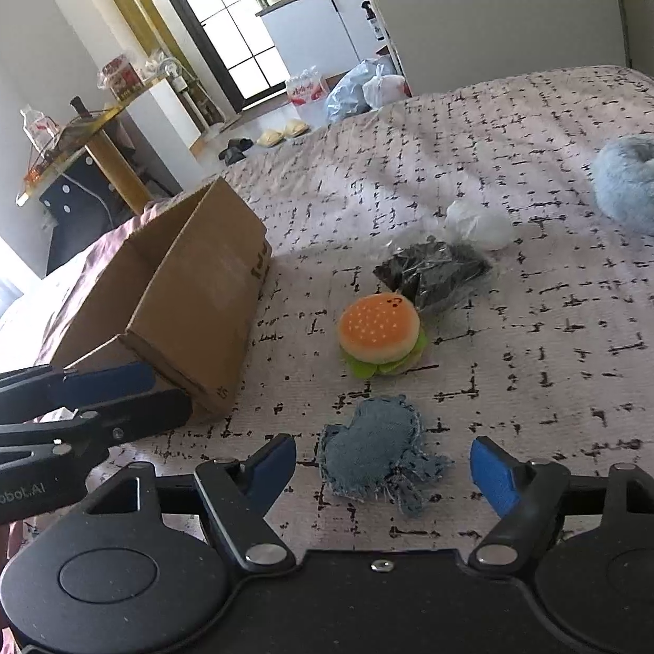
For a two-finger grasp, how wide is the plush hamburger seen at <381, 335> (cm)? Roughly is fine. Approximately 5 cm.
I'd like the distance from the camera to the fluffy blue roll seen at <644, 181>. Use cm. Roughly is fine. It's roughly 21 cm from the lens.
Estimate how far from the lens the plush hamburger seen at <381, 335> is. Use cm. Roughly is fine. Estimated at 23 cm.
